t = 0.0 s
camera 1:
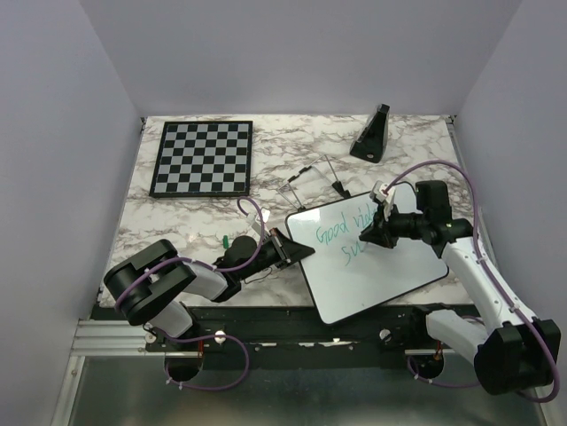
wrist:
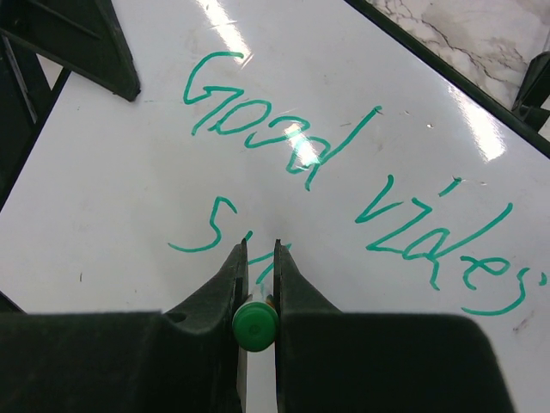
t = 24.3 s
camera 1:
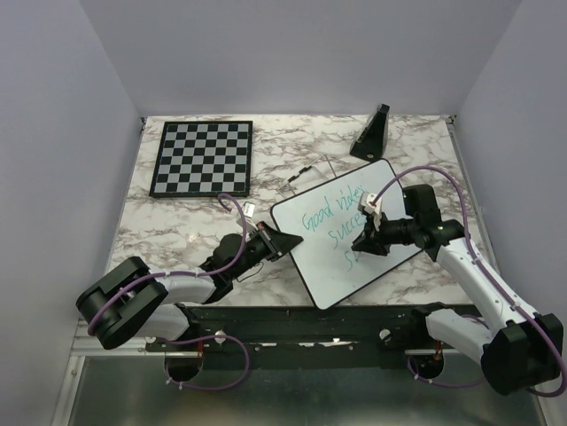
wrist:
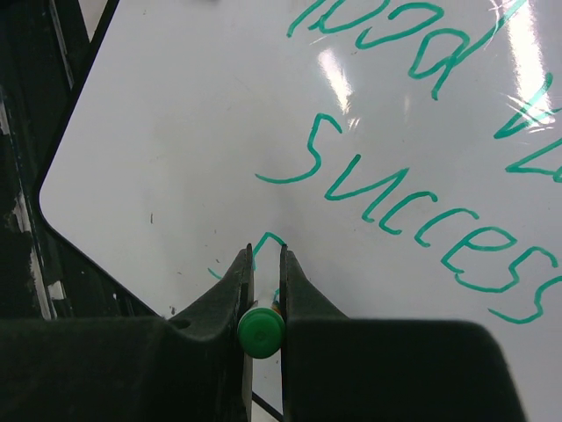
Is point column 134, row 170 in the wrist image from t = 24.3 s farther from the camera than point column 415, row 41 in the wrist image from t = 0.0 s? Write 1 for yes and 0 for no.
1
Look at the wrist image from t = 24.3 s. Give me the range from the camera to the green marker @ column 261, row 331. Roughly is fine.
7cm
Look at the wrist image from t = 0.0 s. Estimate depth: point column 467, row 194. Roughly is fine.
17cm
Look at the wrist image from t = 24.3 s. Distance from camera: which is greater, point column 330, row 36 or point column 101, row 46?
point column 101, row 46
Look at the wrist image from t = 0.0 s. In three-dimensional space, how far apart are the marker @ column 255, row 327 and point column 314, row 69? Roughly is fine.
14cm
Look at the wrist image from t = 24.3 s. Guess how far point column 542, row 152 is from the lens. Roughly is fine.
15cm
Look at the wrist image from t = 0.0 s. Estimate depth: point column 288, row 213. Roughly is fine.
19cm
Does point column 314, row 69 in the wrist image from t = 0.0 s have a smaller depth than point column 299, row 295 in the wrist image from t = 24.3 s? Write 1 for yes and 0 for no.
0
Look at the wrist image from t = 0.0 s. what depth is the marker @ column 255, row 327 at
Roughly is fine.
7cm
